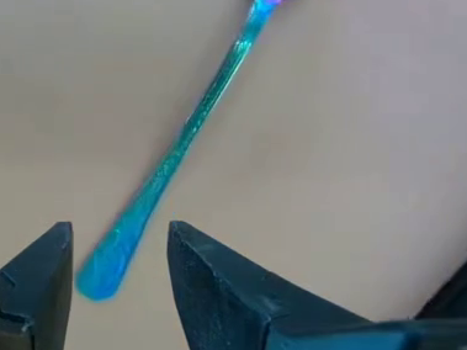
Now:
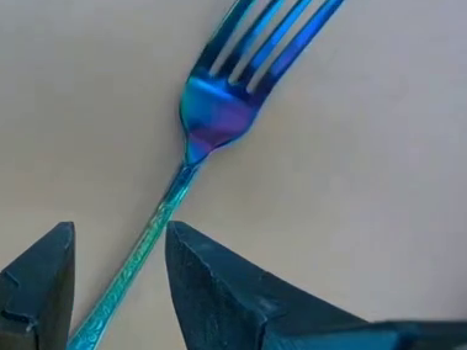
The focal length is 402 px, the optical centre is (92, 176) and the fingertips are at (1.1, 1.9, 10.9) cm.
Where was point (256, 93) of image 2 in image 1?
out of view
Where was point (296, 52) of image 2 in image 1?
out of view
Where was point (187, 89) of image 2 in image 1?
out of view
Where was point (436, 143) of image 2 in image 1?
out of view
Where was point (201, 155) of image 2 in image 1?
[271, 5]
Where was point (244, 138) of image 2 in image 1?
out of view
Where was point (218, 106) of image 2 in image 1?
out of view
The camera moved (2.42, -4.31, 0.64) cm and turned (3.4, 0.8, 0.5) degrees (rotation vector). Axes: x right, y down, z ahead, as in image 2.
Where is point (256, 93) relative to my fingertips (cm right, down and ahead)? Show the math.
In image 1: out of view, so can't triangulate
Depth by eye ≈ 12.7 cm
Right of the camera = (x - centre x) × depth / focal length = (256 - 92) × 12.7 / 402 = 5.2 cm
Down from the camera = (y - centre y) × depth / focal length = (93 - 176) × 12.7 / 402 = -2.6 cm
Offset = (right, down, depth) - fingertips = (5.2, -2.6, 12.7) - (1.1, 1.9, 10.9) = (4.1, -4.5, 1.8) cm
If I closed now, would that point be between the fingertips? no
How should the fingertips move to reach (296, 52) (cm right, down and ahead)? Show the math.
In image 1: out of view, so can't triangulate
Depth by eye ≈ 12.3 cm
Right of the camera = (x - centre x) × depth / focal length = (296 - 92) × 12.3 / 402 = 6.2 cm
Down from the camera = (y - centre y) × depth / focal length = (52 - 176) × 12.3 / 402 = -3.8 cm
Offset = (right, down, depth) - fingertips = (6.2, -3.8, 12.3) - (1.1, 1.9, 10.9) = (5.1, -5.7, 1.4) cm
If I closed now, would that point be between the fingertips? no
